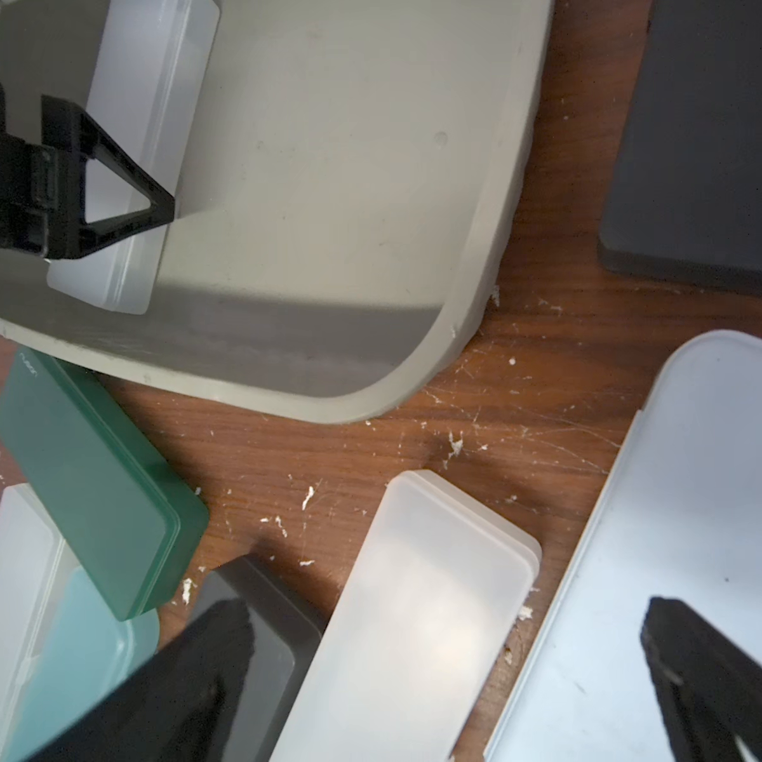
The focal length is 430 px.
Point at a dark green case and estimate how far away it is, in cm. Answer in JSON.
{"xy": [128, 514], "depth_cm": 24.5}
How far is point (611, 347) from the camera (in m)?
0.174
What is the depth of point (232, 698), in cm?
8.3
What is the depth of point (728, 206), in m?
0.140
